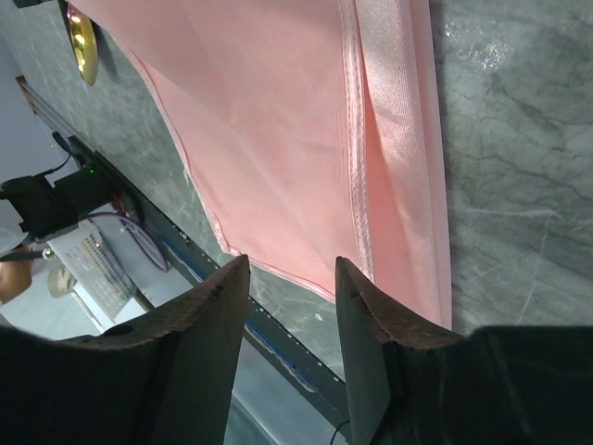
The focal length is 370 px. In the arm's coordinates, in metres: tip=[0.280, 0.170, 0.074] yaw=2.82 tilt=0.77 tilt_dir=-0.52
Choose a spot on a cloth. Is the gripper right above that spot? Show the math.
Cloth: pixel (297, 104)
Where the gripper would land: (366, 206)
Offset right in the image ≈ -0.051 m
Offset up in the image ≈ 0.034 m
Image right, in the arm's axes = (cos(yaw), sin(yaw)) = (cos(2.82), sin(2.82)) = (-0.949, 0.316)
Image up, in the arm's axes = (-sin(yaw), cos(yaw)) = (-0.316, -0.949)
Move = offset right × image right + offset up × image up = -0.051 × (-0.949, 0.316) + 0.034 × (-0.316, -0.949) = (0.038, -0.048) m
New position = tip + move = (0.280, 0.170) + (0.038, -0.048) = (0.318, 0.122) m
Length of the move = √(0.038² + (-0.048)²) = 0.061 m
Lined up (within 0.02 m)? 0.061 ≥ 0.02, so no
